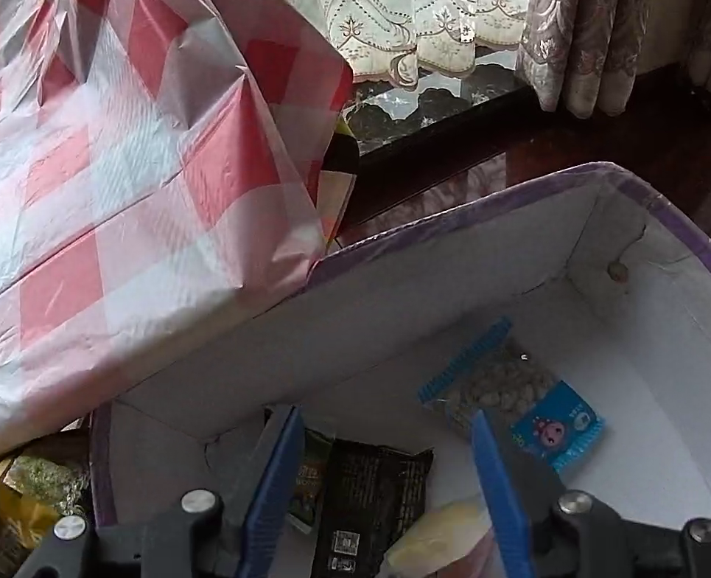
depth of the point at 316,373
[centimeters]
27.6 centimeters.
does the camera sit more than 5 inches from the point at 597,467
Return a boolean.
True
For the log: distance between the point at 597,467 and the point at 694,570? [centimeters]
21.9 centimeters.
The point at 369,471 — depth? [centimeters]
25.1 centimeters.
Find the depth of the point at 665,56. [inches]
40.5 inches.
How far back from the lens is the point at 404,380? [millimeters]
288 millimeters.
